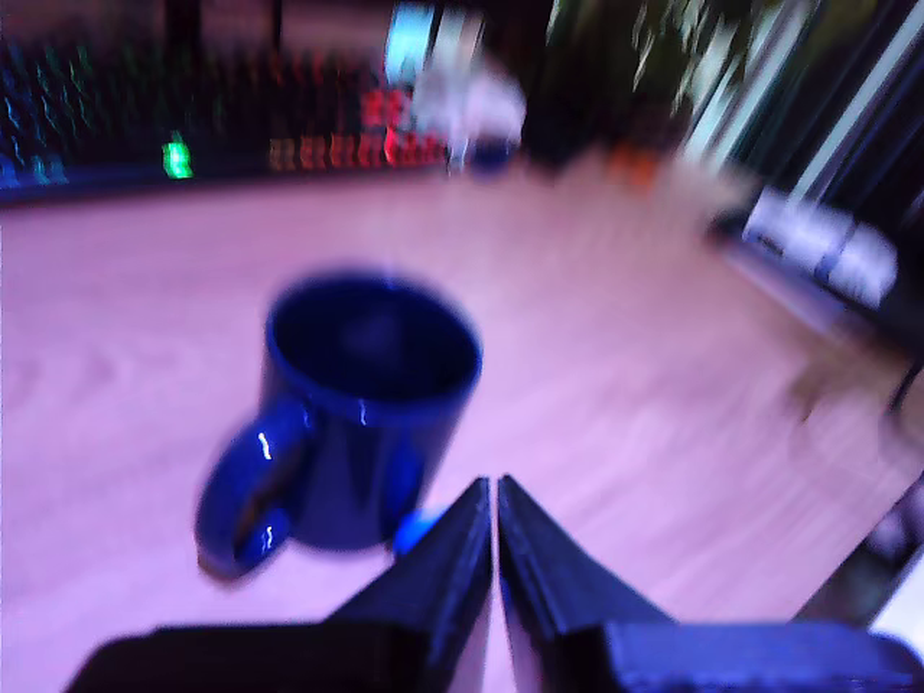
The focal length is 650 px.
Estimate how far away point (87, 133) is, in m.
0.381
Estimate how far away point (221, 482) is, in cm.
20.8
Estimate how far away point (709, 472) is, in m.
0.376
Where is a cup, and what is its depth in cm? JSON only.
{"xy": [370, 361], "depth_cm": 30.1}
